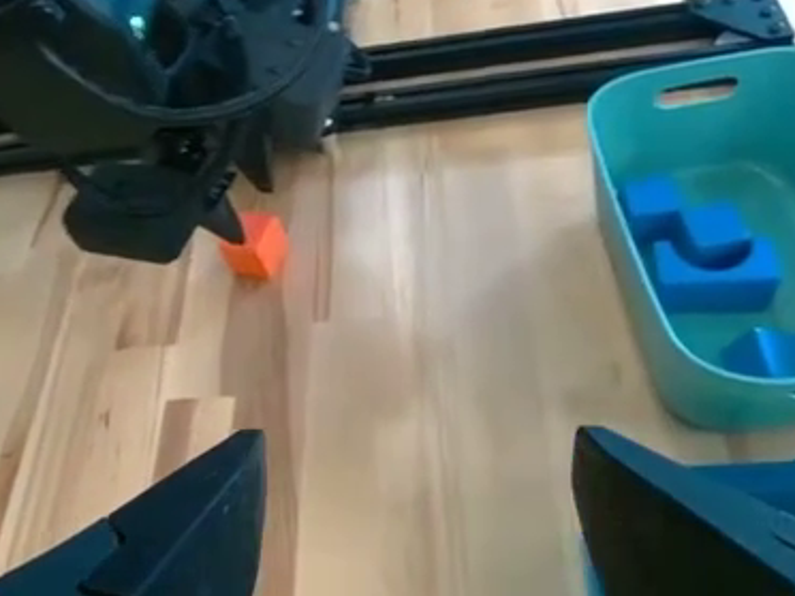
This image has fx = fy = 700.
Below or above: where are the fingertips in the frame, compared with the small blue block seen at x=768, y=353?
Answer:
In the frame, the fingertips are below the small blue block seen at x=768, y=353.
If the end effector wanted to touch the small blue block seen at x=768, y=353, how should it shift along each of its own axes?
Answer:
Shift 19 cm to the right, 7 cm down and 23 cm forward.
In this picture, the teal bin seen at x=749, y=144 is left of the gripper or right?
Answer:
It's right for the teal bin seen at x=749, y=144.
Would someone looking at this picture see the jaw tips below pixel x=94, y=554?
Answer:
No.
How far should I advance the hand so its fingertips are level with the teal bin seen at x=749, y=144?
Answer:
Still 34 cm.
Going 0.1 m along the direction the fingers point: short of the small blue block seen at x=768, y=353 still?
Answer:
Yes
